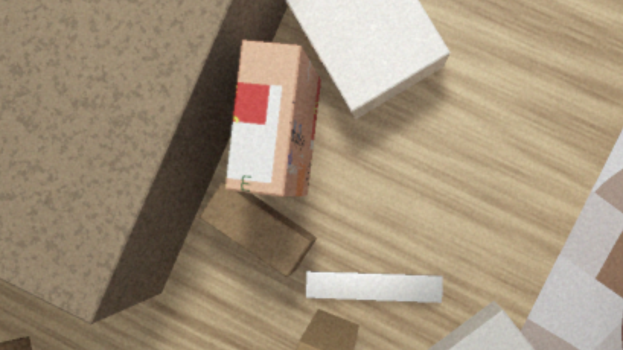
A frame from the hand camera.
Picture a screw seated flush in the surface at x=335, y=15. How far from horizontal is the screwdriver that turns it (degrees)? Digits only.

90

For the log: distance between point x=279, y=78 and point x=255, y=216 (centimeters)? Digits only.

7.6

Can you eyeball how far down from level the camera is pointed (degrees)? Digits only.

83

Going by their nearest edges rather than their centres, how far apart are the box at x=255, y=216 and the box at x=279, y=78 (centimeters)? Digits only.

0.4

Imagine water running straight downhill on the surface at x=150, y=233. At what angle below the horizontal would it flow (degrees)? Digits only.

90

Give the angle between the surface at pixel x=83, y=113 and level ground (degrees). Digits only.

0

